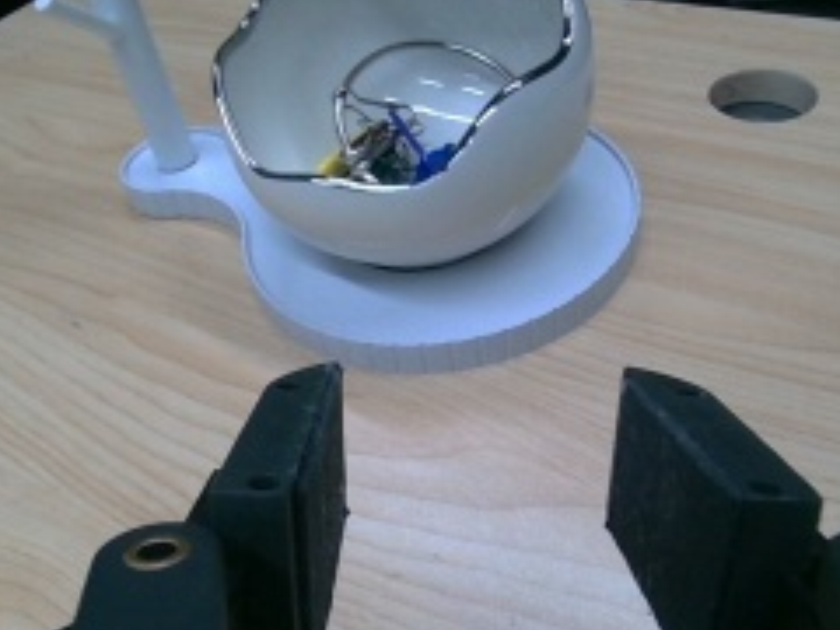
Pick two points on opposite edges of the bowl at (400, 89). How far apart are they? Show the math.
Actual size ~ 12.6 cm
Opposite edges: (225, 124), (586, 124)
Size in pixels = 586 - 225 = 361 px
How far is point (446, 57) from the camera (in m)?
0.320
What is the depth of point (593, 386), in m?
0.268
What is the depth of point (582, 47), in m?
0.244
